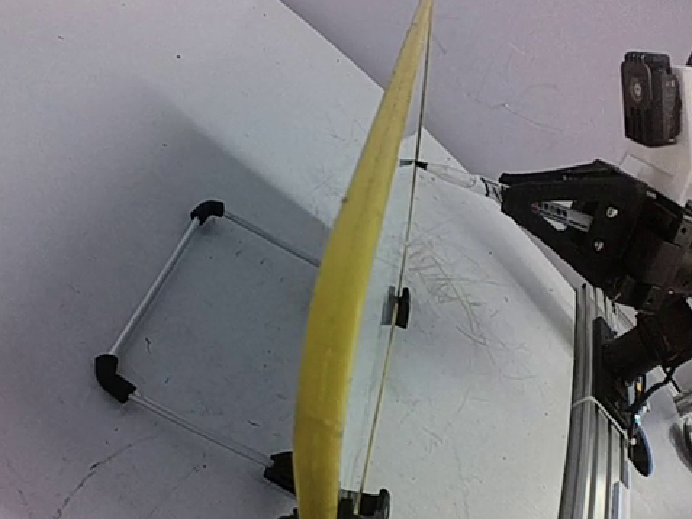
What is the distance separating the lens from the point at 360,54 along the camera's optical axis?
767 mm

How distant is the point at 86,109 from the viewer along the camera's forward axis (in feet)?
1.054

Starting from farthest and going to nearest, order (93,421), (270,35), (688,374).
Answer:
(688,374) > (270,35) > (93,421)

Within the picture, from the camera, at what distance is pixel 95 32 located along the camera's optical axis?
387 millimetres

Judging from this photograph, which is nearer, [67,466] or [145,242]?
[67,466]

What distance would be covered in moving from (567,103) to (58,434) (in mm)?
742

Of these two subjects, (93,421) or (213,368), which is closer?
(93,421)

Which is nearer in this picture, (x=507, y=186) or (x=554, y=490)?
(x=507, y=186)

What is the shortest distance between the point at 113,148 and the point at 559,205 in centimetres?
29.4

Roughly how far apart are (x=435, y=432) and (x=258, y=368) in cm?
14.4

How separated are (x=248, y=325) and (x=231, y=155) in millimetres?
162

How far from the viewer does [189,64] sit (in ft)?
1.463

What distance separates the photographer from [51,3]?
14.76 inches

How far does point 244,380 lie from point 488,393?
0.235 metres

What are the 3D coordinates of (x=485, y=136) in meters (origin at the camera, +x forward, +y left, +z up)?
(0.742, -0.219, 0.193)

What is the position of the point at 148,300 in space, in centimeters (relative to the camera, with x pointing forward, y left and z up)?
(26.2, 11.1, -2.3)

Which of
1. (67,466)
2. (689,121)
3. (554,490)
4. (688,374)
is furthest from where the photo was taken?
(688,374)

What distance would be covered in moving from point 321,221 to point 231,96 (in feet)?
0.529

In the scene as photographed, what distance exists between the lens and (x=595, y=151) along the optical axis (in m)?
0.679

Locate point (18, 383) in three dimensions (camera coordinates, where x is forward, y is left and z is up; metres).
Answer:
(0.187, 0.151, -0.056)

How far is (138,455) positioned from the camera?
205 mm

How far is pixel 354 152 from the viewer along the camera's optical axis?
0.532m

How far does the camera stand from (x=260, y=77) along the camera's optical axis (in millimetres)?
515
